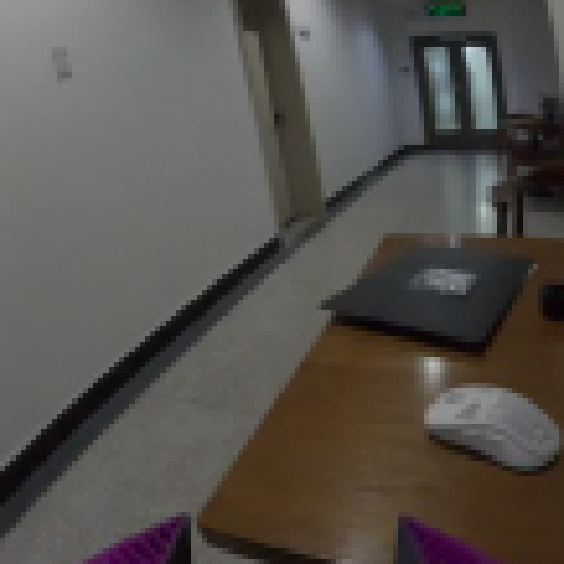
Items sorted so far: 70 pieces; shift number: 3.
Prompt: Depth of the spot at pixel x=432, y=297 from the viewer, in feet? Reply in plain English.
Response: Maybe 1.9 ft.

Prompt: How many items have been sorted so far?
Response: 70 pieces.

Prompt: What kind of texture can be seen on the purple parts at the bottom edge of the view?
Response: The purple parts have a ridged texture of fine parallel lines.

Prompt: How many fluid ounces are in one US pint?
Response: There are 16 US fluid ounces in one US pint.

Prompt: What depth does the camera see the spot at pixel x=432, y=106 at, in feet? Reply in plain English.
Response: Looks like 20.9 ft.

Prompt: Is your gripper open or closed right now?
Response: It is open.

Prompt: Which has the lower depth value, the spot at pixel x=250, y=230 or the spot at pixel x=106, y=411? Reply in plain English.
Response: The spot at pixel x=106, y=411, I think.

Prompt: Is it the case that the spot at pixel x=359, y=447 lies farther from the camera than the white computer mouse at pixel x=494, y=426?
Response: yep

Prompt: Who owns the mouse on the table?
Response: I can't tell who owns it from a photo.

